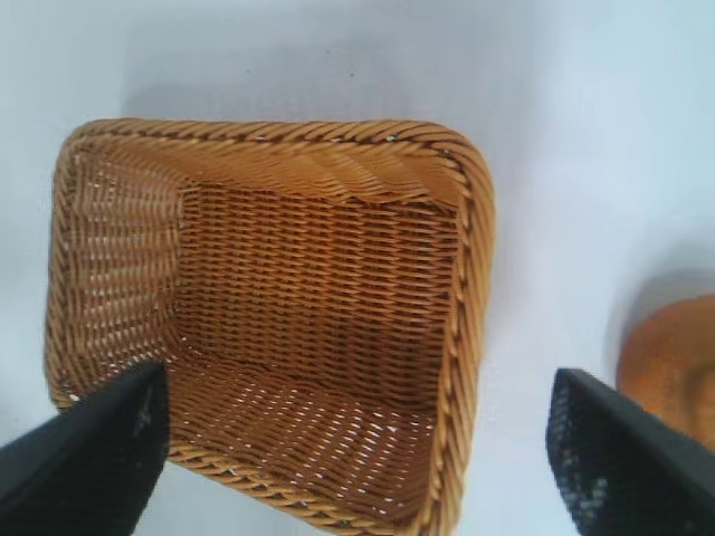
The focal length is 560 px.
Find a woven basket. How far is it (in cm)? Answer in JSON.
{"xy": [298, 265], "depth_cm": 35.6}
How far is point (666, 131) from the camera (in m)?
0.265
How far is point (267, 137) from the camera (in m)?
0.271
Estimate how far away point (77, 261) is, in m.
0.359
